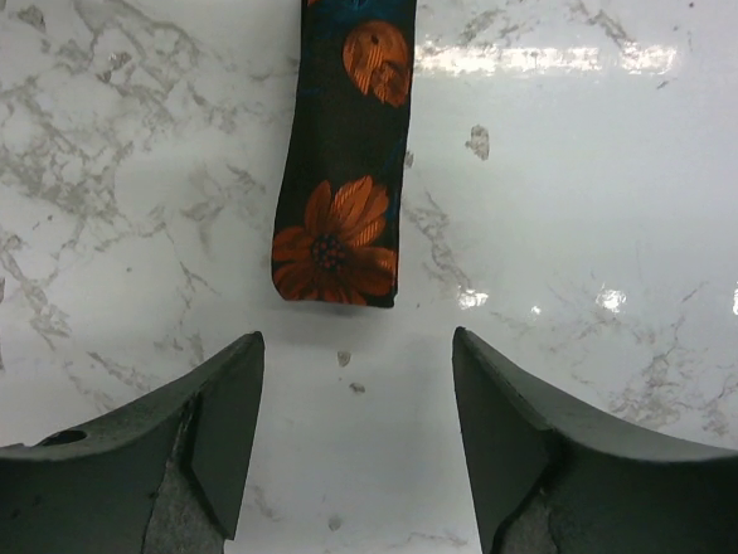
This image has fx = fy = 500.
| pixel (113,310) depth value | 17.1 cm |
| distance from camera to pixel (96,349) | 17.3 cm |
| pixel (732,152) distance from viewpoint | 16.4 cm |
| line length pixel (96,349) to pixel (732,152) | 22.7 cm |
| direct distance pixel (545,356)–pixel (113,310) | 15.2 cm |
